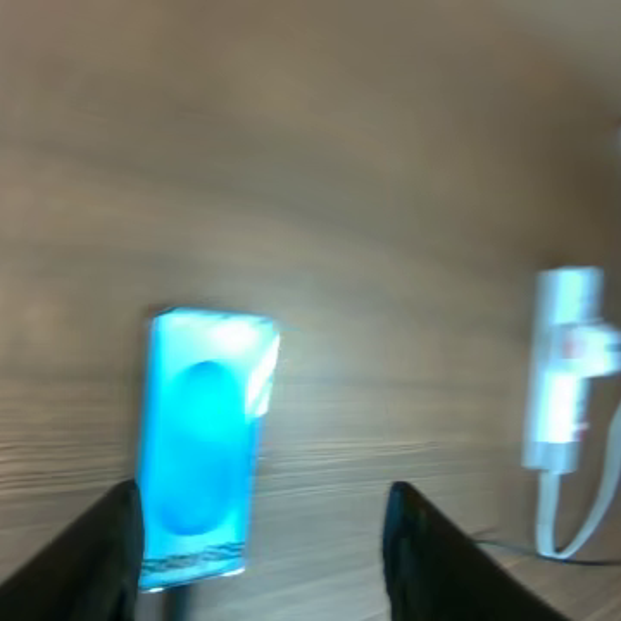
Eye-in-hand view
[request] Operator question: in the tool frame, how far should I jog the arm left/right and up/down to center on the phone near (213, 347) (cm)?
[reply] Go 3.3cm left and 7.8cm down.
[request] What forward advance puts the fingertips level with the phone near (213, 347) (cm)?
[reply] 19.3cm along the approach axis.
